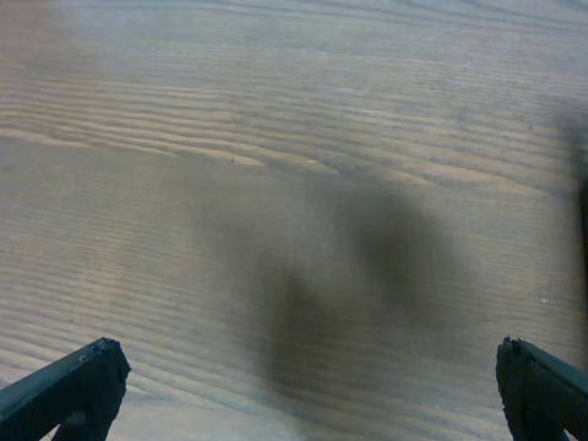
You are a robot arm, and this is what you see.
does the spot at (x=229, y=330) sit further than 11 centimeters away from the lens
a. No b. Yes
b

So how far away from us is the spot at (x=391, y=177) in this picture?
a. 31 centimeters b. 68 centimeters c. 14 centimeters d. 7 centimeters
a

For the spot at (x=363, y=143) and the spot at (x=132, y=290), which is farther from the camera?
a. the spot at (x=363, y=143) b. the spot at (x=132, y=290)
a

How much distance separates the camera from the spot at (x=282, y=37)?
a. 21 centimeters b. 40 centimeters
b

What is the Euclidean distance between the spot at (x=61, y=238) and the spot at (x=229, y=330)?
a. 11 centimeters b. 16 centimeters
b

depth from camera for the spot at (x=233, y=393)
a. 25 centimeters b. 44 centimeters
a

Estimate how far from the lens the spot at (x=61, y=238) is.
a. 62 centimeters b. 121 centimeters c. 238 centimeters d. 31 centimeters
d

